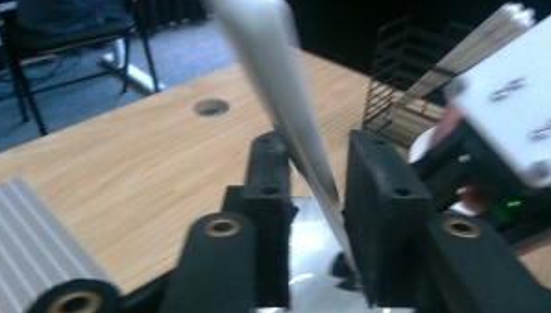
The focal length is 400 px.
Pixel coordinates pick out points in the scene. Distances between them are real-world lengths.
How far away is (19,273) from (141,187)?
13.3 cm

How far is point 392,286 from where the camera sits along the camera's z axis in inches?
3.15

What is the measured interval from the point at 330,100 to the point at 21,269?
0.427 meters

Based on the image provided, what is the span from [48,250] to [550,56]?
39.0 cm

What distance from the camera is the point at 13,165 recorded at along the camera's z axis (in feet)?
1.470

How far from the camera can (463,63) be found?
367 millimetres

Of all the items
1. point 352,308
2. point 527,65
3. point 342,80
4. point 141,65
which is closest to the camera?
point 527,65

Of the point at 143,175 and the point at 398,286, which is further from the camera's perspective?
the point at 143,175

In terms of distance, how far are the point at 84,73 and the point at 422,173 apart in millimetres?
2037

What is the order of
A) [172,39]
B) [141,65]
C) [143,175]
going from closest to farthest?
1. [143,175]
2. [141,65]
3. [172,39]

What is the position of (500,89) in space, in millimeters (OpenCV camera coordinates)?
(90, -27, 159)

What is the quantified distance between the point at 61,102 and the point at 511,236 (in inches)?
73.36

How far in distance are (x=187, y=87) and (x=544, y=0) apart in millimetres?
1024

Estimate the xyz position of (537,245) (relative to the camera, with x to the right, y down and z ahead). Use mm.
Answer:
(127, 43, 192)

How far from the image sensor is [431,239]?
7.0cm

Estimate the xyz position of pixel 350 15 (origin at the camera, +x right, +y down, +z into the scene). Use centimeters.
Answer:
(29.2, -54.8, 155.5)

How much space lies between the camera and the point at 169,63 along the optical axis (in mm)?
2071

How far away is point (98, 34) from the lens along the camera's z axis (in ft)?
4.235

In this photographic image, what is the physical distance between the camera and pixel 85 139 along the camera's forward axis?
0.494 metres

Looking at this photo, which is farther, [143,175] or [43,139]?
[43,139]

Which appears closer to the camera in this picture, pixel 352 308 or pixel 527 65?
pixel 527 65

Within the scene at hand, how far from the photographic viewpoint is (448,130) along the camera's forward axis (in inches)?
8.60

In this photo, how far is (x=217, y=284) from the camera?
0.196 ft
